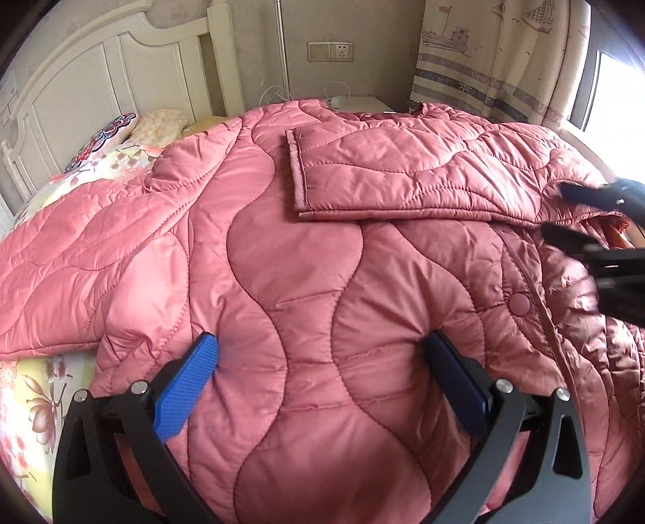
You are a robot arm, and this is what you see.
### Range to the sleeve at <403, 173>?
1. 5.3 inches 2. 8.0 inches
1

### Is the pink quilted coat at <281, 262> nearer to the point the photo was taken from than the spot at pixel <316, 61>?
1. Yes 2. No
1

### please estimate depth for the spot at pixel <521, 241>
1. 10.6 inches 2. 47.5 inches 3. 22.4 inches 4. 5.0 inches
4

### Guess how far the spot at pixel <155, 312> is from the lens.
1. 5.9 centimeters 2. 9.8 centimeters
2

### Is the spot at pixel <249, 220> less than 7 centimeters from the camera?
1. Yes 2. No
2

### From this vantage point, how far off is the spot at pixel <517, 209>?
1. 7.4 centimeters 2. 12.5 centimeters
2

